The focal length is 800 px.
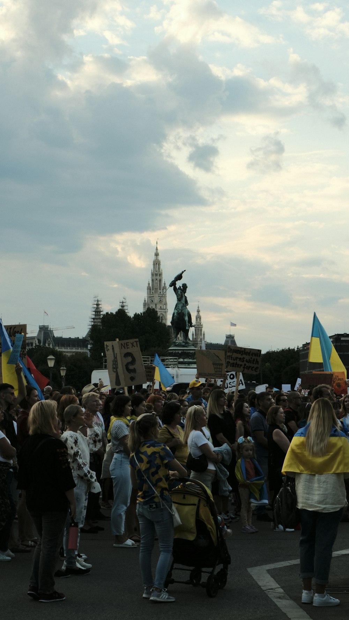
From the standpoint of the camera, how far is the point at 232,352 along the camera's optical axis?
17.9 m

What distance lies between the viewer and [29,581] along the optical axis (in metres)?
7.55

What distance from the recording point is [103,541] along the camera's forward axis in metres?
10.1

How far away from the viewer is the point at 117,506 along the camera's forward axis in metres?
9.48

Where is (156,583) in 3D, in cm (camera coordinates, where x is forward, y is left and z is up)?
(685, 16, -236)

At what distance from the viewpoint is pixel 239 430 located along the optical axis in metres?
11.8

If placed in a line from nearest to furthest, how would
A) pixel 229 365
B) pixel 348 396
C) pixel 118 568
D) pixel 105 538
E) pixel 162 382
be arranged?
pixel 118 568 < pixel 105 538 < pixel 348 396 < pixel 229 365 < pixel 162 382

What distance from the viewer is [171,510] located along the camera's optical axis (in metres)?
6.95

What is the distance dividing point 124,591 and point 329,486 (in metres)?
2.16

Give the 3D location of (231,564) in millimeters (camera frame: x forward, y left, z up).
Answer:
(8555, -610, -2738)

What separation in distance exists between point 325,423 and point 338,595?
5.39ft

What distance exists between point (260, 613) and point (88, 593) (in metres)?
1.66

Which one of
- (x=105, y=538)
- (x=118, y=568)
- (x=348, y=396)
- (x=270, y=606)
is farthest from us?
(x=348, y=396)

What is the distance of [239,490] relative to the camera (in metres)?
10.7

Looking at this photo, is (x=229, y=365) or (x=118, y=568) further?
(x=229, y=365)

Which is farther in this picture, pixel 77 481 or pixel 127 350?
pixel 127 350

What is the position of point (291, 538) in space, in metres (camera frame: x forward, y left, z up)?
(10.22, -1.50, -2.93)

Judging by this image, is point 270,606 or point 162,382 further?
point 162,382

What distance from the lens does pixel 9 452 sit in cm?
841

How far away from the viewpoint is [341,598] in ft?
22.9

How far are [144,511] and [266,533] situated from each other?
4.10m

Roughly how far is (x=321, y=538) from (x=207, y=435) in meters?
2.86

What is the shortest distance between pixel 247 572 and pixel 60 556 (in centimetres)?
220
